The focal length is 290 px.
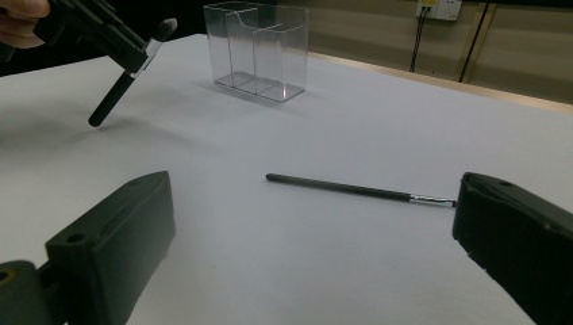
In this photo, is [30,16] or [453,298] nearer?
[453,298]

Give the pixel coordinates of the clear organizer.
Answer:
(261, 52)

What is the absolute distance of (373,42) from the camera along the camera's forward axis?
4.884ft

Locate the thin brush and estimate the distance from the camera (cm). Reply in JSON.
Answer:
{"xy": [358, 190], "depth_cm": 23.3}

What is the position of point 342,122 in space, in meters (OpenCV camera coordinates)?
(0.064, -0.044, 0.331)

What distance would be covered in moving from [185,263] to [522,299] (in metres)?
0.17

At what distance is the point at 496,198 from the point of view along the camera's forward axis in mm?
70

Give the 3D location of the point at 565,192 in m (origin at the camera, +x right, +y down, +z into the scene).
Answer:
(0.224, 0.025, 0.234)

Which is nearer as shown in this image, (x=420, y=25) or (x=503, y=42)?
(x=503, y=42)

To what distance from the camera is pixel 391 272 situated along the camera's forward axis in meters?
0.18

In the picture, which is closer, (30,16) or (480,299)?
(480,299)

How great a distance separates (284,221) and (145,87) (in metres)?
0.32

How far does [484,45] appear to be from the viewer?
1.25m

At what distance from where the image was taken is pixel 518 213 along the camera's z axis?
0.214ft

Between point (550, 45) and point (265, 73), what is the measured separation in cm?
136.3

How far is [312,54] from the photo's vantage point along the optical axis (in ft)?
2.03

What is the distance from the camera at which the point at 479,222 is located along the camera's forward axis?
76 millimetres

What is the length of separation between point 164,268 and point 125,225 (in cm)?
13.3

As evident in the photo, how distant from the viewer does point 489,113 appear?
349mm
